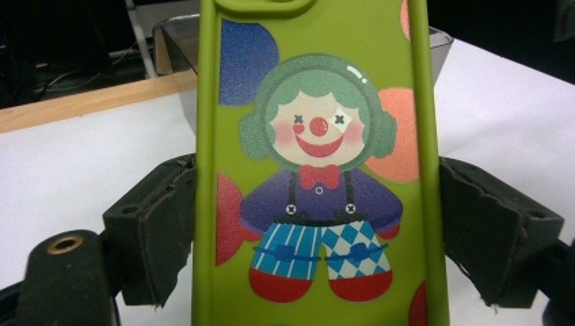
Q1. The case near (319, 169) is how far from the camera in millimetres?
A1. 85 mm

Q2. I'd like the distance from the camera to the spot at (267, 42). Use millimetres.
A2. 90 mm

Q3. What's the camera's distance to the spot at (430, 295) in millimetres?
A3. 82 mm

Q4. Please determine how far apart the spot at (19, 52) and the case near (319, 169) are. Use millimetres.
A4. 1942 mm

